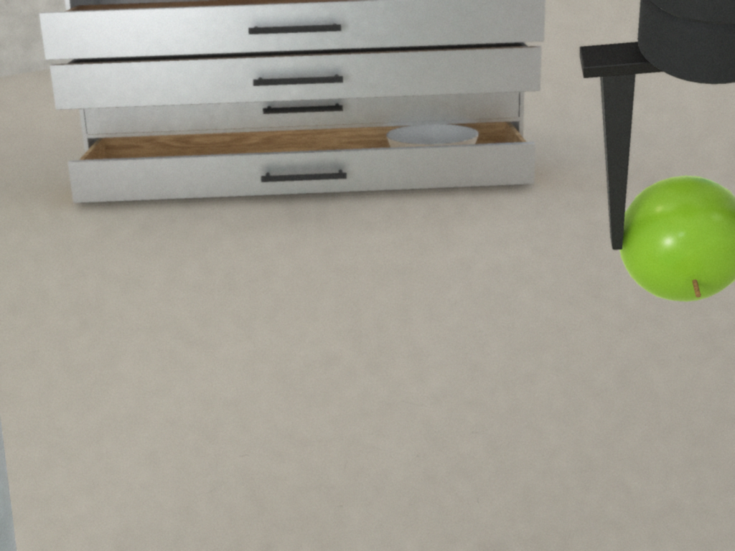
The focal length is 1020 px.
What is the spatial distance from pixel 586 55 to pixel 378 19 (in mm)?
1255

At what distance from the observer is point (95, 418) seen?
3.489ft

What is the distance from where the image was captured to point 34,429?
1046 millimetres

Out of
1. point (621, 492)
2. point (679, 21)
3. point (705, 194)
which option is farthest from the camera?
point (621, 492)

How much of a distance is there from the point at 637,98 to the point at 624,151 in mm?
2200

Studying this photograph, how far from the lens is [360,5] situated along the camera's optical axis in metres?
1.655

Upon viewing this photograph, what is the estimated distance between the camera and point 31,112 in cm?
265.4

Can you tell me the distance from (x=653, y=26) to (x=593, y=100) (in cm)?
221.3

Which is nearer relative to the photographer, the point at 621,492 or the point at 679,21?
the point at 679,21

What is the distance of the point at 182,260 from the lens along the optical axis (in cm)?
152.5

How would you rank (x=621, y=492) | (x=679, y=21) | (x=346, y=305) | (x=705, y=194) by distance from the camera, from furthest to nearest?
(x=346, y=305) → (x=621, y=492) → (x=705, y=194) → (x=679, y=21)

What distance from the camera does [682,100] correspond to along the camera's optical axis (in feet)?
8.330

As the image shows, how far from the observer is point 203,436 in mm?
1021

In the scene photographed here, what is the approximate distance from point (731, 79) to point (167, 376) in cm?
84.6

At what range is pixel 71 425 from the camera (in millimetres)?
1052

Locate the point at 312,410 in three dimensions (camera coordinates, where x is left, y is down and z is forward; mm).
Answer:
(58, 141, 1066)

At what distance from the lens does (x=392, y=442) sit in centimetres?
99.8

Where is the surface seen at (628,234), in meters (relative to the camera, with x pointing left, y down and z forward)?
(-0.135, -0.021, 0.527)

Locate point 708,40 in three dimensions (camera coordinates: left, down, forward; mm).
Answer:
(-137, -95, 410)

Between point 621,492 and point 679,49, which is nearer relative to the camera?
point 679,49

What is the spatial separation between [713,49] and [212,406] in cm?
77.1

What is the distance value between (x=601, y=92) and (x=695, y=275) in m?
0.111
